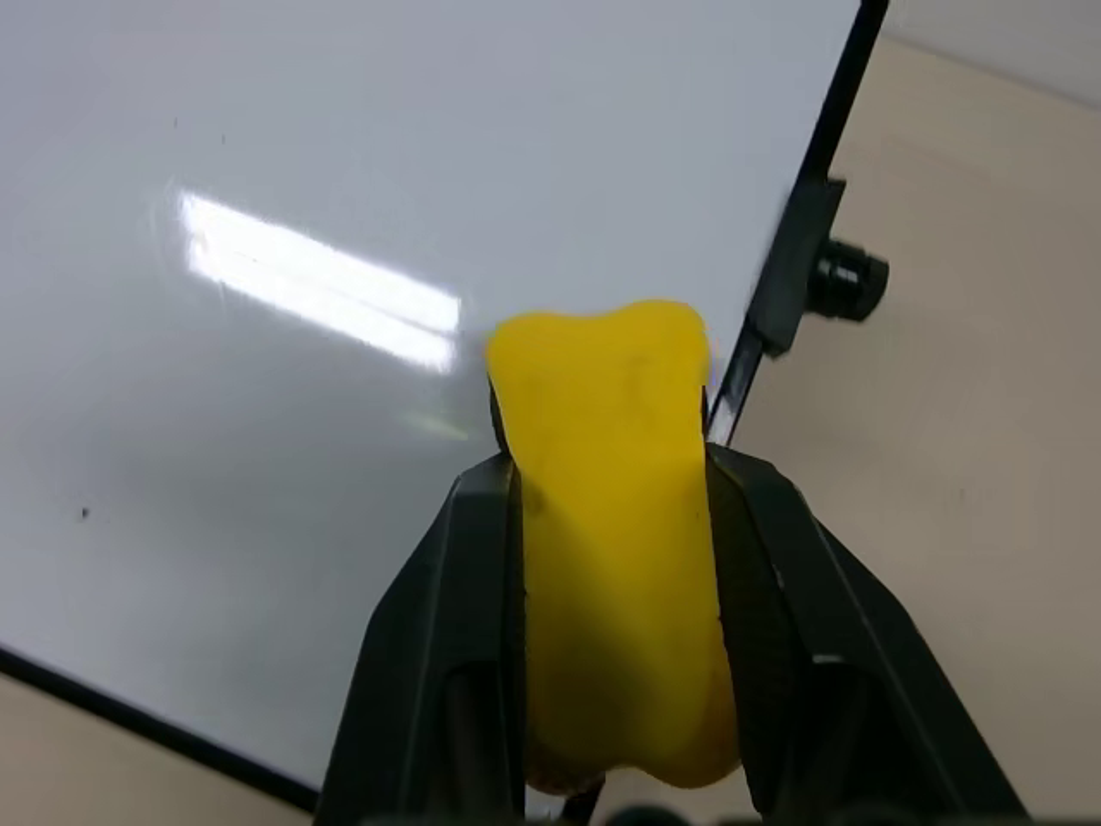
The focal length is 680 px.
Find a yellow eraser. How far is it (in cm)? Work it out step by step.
Position in the image: (615, 517)
Opposite edges: (593, 315), (642, 769)
Size in the image = √((642 - 593)² + (769 - 315)²) = 457 px
Actual size ≈ 6.3 cm
Depth = focal length × actual size / size in the image = 680 × 6.3 / 457 = 9.4 cm
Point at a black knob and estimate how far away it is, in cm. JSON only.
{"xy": [848, 272], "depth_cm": 12.1}
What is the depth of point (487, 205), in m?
0.126
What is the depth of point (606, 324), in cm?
10.5
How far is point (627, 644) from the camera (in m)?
0.087
